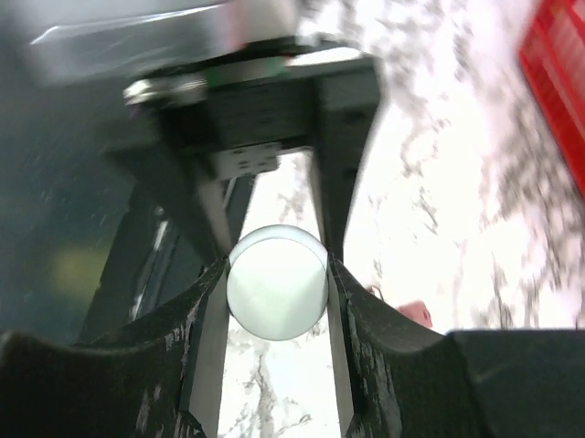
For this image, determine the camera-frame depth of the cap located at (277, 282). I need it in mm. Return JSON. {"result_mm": 135}
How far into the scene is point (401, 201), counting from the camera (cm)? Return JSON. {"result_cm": 42.6}
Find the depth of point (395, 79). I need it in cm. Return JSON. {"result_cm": 47.4}
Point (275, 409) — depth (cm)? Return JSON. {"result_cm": 38.0}
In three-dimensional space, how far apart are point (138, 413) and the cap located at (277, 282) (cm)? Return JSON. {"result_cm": 7.7}
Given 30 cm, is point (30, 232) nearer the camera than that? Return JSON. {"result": false}
